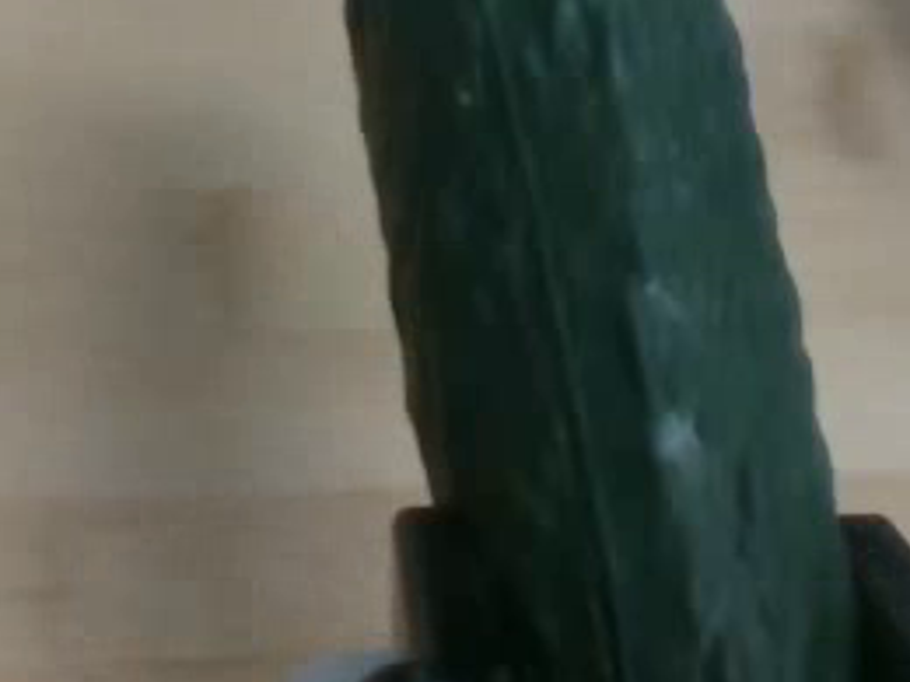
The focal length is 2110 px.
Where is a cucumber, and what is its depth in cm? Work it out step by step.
Position in the image: (575, 211)
Edges: (390, 265), (768, 194)
Size in the image = √((768 − 390)² + (265 − 194)²) = 385 px
Real size ≈ 3.0 cm
Depth = focal length × real size ÷ size in the image = 2110 × 3.0 ÷ 385 = 16.4 cm
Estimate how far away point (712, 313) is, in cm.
15.6
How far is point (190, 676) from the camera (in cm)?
29.6
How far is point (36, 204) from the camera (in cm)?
31.9
